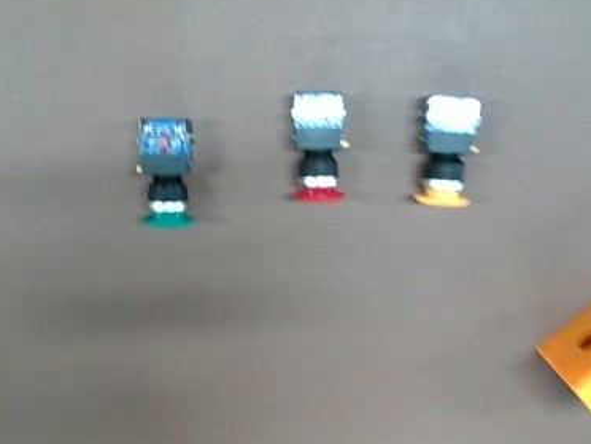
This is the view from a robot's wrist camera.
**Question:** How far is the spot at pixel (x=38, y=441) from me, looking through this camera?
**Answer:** Approx. 0.519 meters.

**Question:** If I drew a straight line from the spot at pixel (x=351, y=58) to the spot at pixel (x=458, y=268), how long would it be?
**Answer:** Approx. 0.182 meters.

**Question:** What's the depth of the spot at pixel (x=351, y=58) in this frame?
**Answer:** Approx. 0.454 meters.

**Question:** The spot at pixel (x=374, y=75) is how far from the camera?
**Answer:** Approx. 0.457 meters.

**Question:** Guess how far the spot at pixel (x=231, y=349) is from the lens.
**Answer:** Approx. 0.502 meters.

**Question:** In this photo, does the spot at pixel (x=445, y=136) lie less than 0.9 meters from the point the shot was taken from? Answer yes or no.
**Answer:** Yes.

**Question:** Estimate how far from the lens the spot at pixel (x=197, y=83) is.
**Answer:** Approx. 0.459 meters.

